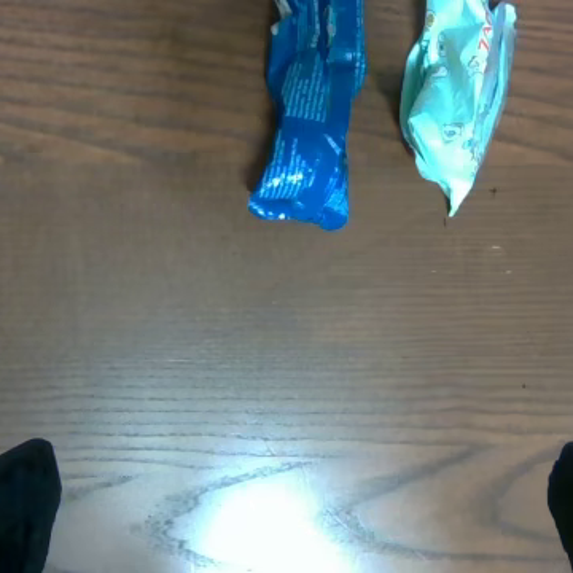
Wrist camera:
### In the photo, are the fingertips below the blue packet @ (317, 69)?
Yes.

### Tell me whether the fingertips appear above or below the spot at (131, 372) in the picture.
The fingertips appear below the spot at (131, 372) in the picture.

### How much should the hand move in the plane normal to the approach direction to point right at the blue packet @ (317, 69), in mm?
It's 8 mm to the right and 56 mm up.

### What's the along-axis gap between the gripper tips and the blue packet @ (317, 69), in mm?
230 mm or so.

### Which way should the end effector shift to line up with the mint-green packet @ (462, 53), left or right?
right

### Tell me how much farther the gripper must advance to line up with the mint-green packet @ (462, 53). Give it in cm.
The mint-green packet @ (462, 53): 23.9 cm.

